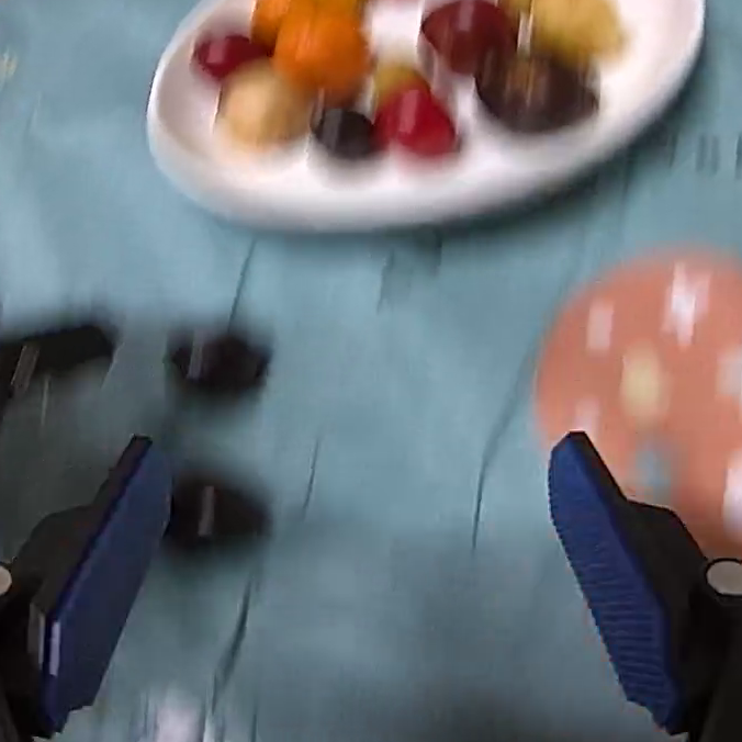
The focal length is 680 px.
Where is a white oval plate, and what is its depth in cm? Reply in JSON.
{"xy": [539, 161], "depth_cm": 20.3}
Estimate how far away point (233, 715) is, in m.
0.16
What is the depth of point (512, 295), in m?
0.22
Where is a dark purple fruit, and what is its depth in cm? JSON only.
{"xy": [533, 92], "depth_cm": 23.1}
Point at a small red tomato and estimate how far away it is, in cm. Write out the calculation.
Location: (412, 122)
Edges: (380, 107), (456, 134)
Apparent size = √((456 - 380)² + (134 - 107)²) = 81 px
Actual size ≈ 3.0 cm
Depth = focal length · actual size / apparent size = 680 · 3.0 / 81 = 25.2 cm
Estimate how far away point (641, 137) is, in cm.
24.1
